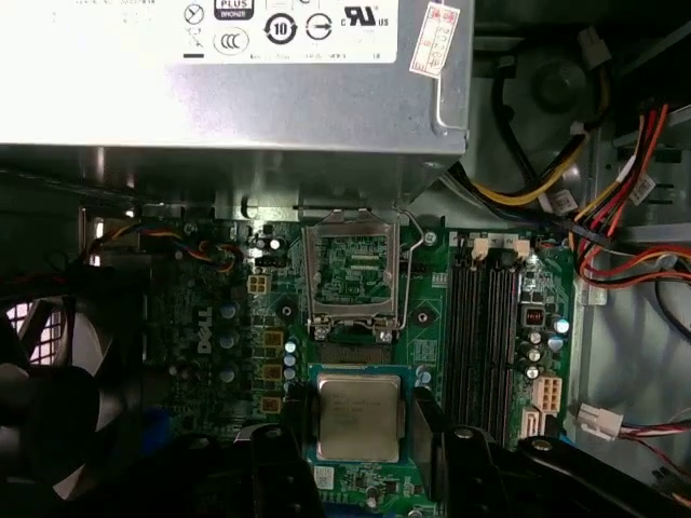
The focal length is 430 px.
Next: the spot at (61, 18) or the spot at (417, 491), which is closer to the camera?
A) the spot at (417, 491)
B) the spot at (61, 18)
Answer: B
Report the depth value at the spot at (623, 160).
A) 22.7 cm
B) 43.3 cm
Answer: A
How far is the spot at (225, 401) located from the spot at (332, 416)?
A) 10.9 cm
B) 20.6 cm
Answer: A
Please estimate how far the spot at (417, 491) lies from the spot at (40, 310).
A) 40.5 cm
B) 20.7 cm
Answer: B
